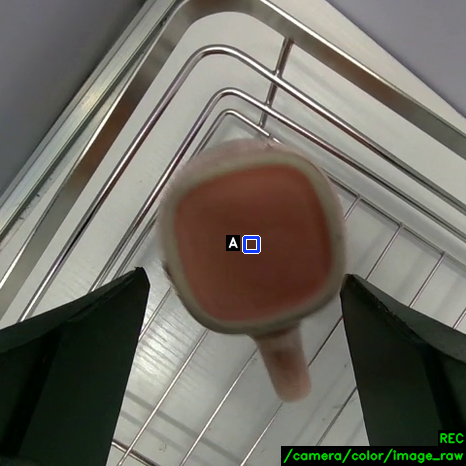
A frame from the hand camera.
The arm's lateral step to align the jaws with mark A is 4 mm to the right.
